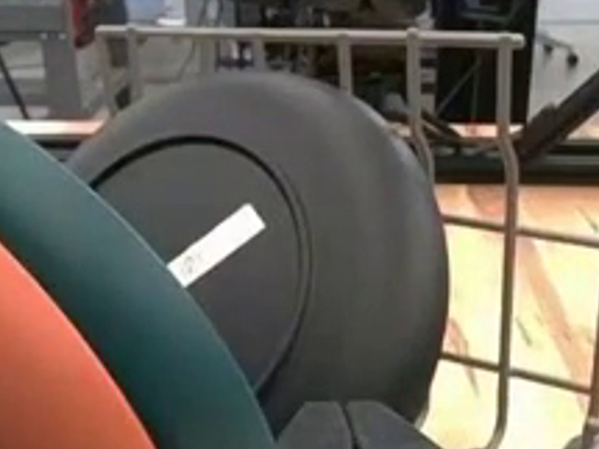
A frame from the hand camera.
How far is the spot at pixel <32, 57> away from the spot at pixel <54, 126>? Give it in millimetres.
about 1929 millimetres

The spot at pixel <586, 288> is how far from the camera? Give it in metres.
about 0.592 metres

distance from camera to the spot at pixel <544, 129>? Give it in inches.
about 31.1 inches

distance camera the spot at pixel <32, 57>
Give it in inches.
about 106.4 inches

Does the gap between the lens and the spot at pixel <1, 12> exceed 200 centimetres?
yes

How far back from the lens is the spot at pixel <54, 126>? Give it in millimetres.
about 900 millimetres

